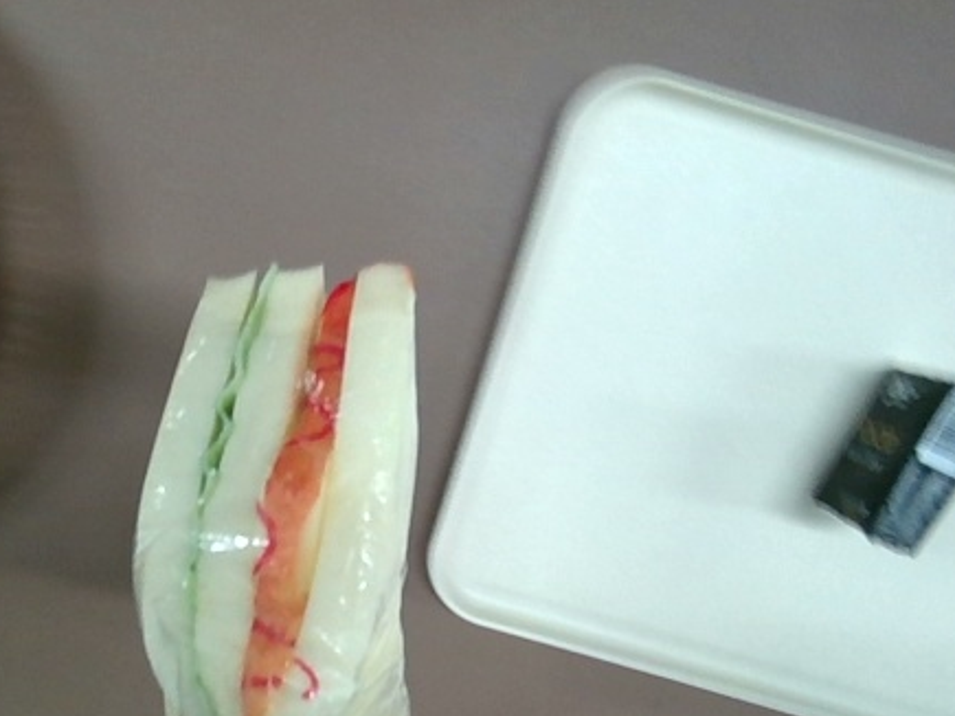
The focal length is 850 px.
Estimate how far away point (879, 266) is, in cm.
38.6
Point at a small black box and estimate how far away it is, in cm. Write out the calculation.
Pixel: (918, 440)
Endpoints: (865, 529), (952, 382)
Apparent size = √((952 − 865)² + (529 − 382)²) = 171 px
Real size ≈ 7.0 cm
Depth = focal length × real size / apparent size = 850 × 7.0 / 171 = 34.8 cm
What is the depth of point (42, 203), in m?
0.40
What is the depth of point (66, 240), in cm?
40.6
